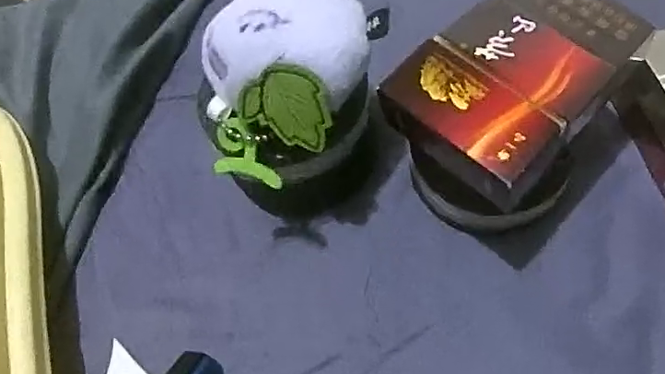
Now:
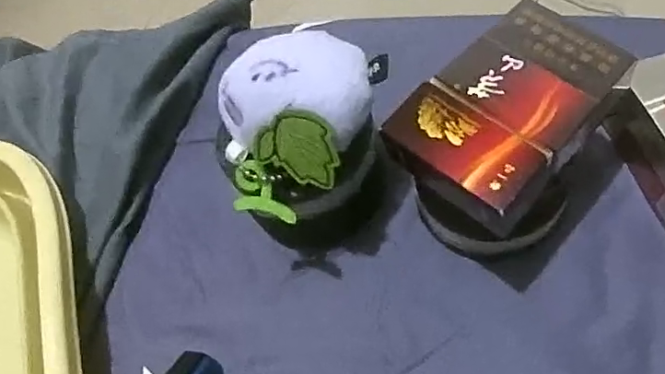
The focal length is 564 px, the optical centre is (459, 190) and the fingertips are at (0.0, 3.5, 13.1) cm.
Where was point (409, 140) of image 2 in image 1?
[410, 102]
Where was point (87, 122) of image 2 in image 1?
[63, 77]
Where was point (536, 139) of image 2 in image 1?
[548, 107]
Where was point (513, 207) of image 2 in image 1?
[521, 179]
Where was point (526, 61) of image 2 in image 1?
[539, 23]
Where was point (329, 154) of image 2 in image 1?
[320, 114]
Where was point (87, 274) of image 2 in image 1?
[57, 237]
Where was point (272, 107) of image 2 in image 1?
[260, 61]
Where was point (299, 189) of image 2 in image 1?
[286, 151]
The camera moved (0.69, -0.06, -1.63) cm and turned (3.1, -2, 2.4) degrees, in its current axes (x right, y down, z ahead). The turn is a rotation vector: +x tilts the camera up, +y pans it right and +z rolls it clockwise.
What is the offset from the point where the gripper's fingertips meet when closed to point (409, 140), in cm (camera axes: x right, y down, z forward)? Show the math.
Match in image 1: (410, 102)
Lens distortion: small
With the camera's turn undone = (410, 102) rotated by (-3.1, 2, -2.4) degrees = (427, 135)
Disparity in x = 427 − 409 = 18 px
Pixels from centre = 427 − 459 = -32 px
Depth = (focal length × move right − pixels from centre × move ahead) ÷ disparity = (564 × 0.69 − (-32) × (-1.63)) ÷ 18 = (389.16 − 52.16) ÷ 18 = 337 ÷ 18 = 18.7 cm
Right of the camera = (x − centre x) × depth ÷ focal length = (409 − 459) × 18.7 ÷ 564 = -1.7 cm
Down from the camera = (y − centre y) × depth ÷ focal length = (140 − 190) × 18.7 ÷ 564 = -1.7 cm
From the fingertips = (right, down, depth) − fingertips = (-1.7, -1.7, 18.7) − (0.0, 3.5, 13.1) = (-1.7, -5.2, 5.6) cm
Would the fingertips close on that exact spot? no
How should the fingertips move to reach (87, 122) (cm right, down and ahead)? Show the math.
Match in image 1: (63, 77)
Lens distortion: too large to triangulate
Depth ≈ 27.4 cm
Right of the camera ≈ -21.6 cm
Down from the camera ≈ -3.9 cm
From the fingertips = (right, down, depth) − fingertips = (-21.6, -3.9, 27.4) − (0.0, 3.5, 13.1) = (-21.6, -7.4, 14.3) cm
Would the fingertips close on that exact spot? no
